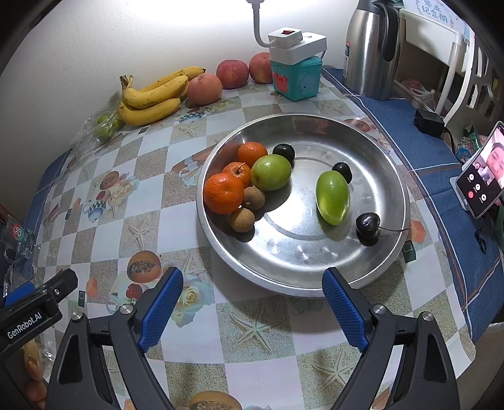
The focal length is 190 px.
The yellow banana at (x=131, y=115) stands 2.1 in high.
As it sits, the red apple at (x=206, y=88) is 2.3 in tall.
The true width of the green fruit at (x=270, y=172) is 1.7 in.
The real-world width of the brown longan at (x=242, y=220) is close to 1.0 in.
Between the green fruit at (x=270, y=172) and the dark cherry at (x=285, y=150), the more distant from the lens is the dark cherry.
